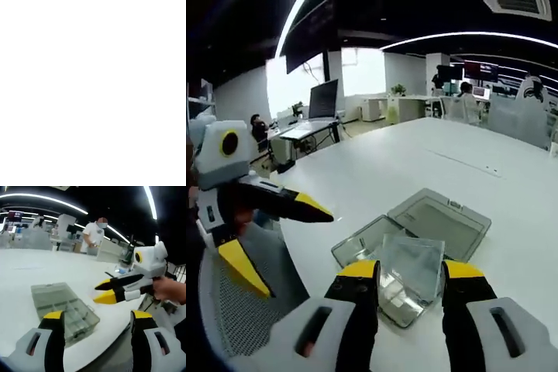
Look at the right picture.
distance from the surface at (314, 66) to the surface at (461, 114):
4.10 metres
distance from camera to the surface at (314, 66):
3.49 metres
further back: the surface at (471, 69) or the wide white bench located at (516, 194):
the surface at (471, 69)
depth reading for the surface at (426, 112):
4.25 metres
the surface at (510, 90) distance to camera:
3.02 metres
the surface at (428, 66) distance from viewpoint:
4.80 metres
